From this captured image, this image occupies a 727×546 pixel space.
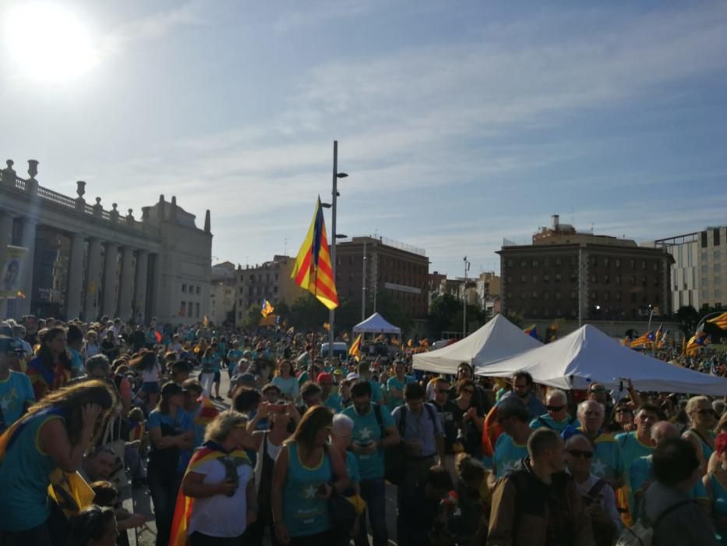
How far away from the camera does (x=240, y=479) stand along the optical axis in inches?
176

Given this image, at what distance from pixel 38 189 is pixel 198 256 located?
1240 inches

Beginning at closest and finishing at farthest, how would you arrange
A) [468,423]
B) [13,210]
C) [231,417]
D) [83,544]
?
[83,544] < [231,417] < [468,423] < [13,210]

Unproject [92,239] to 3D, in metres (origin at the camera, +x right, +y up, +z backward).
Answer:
(-23.99, 3.00, -55.84)

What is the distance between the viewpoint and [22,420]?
378 centimetres

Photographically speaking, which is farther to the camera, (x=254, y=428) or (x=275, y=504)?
(x=254, y=428)

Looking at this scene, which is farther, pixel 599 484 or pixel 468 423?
pixel 468 423

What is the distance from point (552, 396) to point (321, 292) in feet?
31.9

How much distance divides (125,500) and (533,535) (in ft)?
21.6

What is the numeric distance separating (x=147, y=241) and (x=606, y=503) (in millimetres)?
66980

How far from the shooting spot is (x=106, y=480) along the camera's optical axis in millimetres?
5117

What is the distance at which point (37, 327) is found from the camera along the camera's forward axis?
61.8 feet

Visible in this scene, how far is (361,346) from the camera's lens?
3850 centimetres

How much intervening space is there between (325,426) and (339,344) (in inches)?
1232

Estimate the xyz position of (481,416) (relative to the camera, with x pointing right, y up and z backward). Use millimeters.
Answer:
(1502, -1835, -8055)

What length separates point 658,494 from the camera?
140 inches

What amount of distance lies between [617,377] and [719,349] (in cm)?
6264

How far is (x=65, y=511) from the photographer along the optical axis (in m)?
3.95

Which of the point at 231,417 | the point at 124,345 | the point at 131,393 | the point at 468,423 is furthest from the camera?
the point at 124,345

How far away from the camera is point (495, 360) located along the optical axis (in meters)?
13.8

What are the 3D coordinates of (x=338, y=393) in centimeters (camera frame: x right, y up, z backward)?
(-39, -188, -987)

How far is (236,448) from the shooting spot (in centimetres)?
462

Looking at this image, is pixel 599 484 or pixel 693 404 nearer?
pixel 599 484
